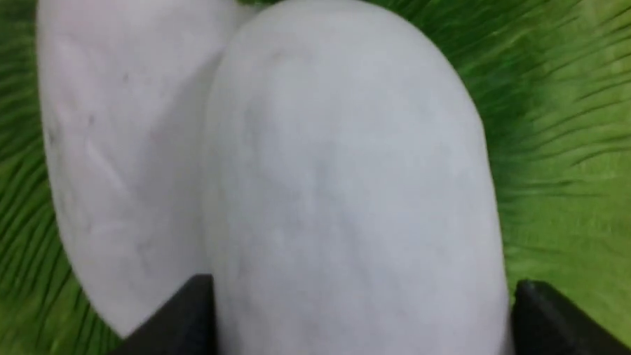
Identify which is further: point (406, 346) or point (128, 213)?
point (128, 213)

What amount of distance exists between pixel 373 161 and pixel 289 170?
0.012 m

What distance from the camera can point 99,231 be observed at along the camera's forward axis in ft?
0.430

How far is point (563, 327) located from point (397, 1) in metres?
0.109

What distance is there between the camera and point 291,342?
87mm

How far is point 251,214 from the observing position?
9.0 centimetres

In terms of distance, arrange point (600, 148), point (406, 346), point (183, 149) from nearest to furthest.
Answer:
point (406, 346), point (183, 149), point (600, 148)

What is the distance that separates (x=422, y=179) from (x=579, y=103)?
3.79 inches

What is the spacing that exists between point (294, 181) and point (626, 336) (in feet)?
0.342

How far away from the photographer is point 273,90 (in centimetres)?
9.2

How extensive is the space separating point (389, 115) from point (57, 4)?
0.075 m

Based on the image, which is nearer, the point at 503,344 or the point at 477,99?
the point at 503,344

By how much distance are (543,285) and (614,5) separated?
85mm

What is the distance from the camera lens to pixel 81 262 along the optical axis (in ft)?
0.438

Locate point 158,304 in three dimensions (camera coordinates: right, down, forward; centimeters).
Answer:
(-3.2, 2.6, 13.4)

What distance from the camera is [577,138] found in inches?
6.62

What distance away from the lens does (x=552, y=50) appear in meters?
0.169

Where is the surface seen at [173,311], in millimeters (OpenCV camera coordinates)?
(-22, 21, 101)

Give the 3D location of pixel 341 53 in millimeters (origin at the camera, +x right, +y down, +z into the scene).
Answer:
(4, -19, 95)

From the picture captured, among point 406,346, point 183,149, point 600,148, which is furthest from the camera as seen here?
point 600,148

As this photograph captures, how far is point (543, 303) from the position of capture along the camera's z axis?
0.102 m

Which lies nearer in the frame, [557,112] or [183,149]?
[183,149]

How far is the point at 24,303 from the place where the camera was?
193 mm
